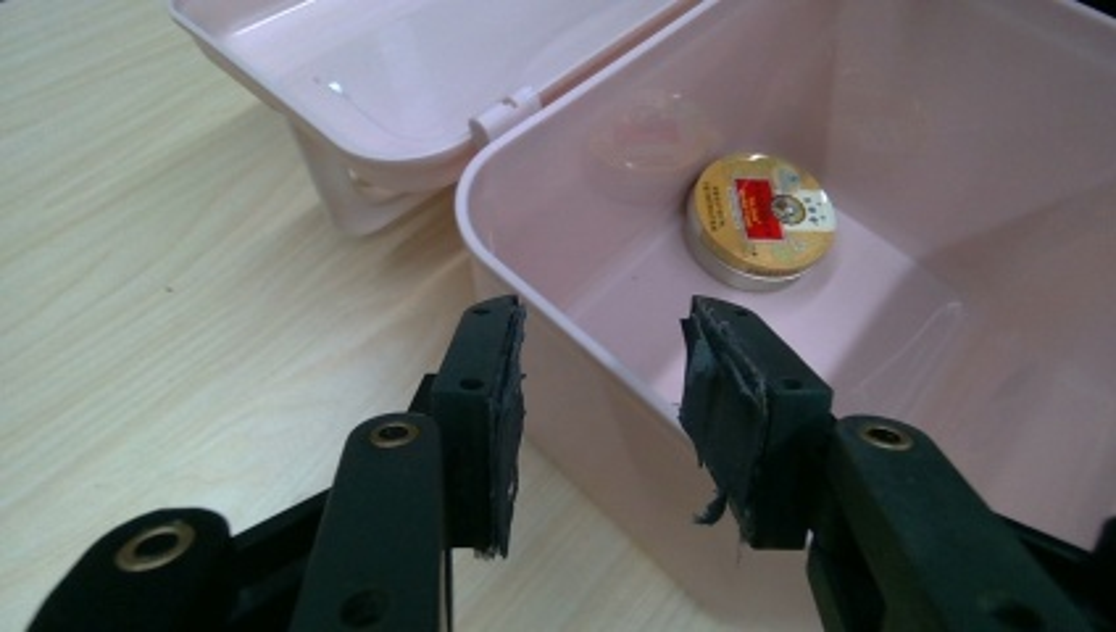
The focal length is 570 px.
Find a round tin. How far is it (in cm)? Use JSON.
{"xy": [761, 222], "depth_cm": 27.2}
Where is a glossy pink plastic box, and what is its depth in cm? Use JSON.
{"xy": [935, 101], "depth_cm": 24.1}
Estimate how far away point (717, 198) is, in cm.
27.7
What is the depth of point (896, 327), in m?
0.277
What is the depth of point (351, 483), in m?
0.062
